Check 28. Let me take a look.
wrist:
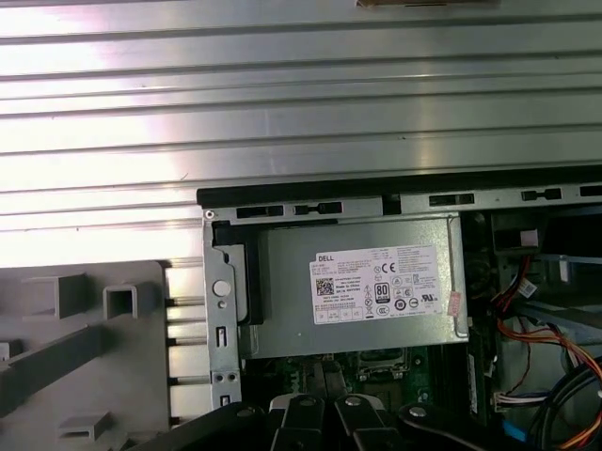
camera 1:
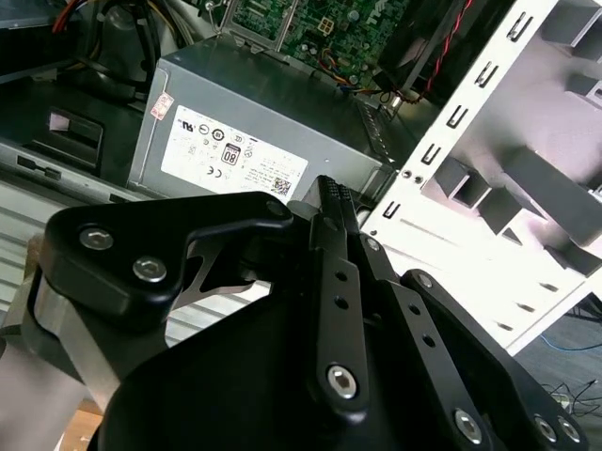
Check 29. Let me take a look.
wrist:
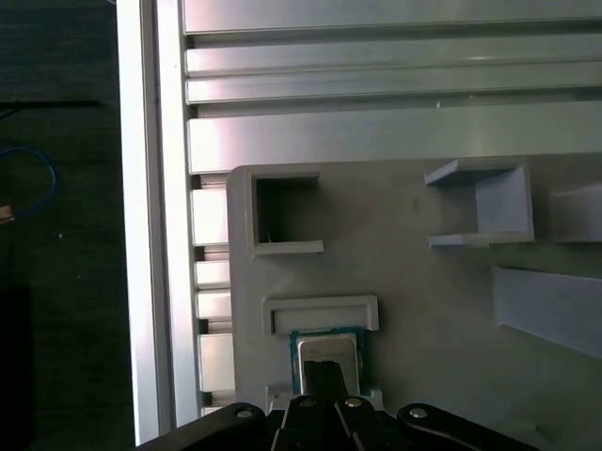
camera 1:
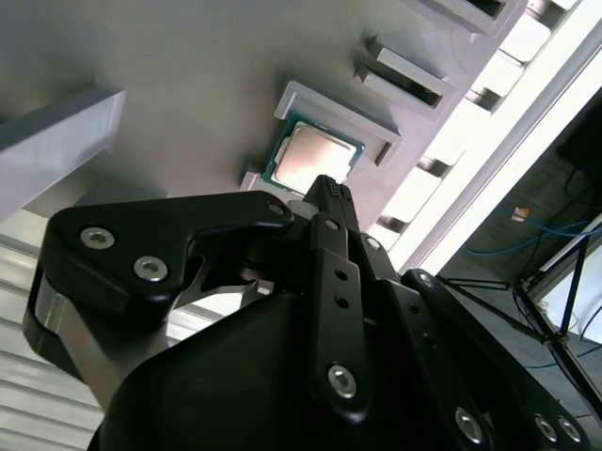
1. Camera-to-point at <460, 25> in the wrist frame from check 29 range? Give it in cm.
21.3 centimetres.
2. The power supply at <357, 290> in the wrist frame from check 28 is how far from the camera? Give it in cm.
22.4 centimetres.
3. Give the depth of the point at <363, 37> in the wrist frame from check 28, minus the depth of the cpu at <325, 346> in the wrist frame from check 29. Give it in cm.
20.9 centimetres.
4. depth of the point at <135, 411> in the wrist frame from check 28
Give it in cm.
36.6 centimetres.
